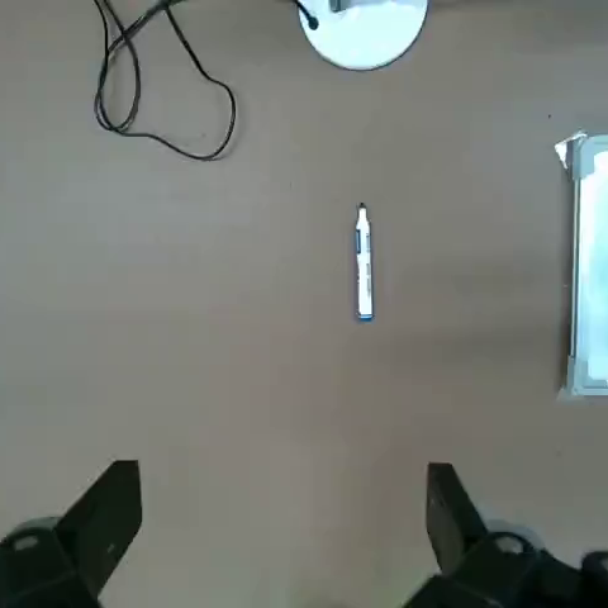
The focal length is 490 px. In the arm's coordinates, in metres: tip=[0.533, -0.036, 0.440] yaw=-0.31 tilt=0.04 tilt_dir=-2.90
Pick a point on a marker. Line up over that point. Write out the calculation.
Marker: at (362, 224)
Going straight down, the gripper lands at: (325, 298)
Offset right in the image: about 0.044 m
Offset up in the image: about 0.086 m
Image right, in the arm's axes = (cos(yaw), sin(yaw)) = (cos(-0.31), sin(-0.31)) = (0.952, -0.305)
Image up, in the arm's axes = (-sin(yaw), cos(yaw)) = (0.305, 0.952)
Move = offset right * image right + offset up * image up = 0.044 * (0.952, -0.305) + 0.086 * (0.305, 0.952) = (0.068, 0.068) m
Target = tip + move = (0.533, -0.036) + (0.068, 0.068) = (0.601, 0.032) m
Distance to move = sqrt(0.068^2 + 0.068^2) = 0.096 m
Lined up before the move (within 0.02 m)? 0.096 >= 0.02, so no
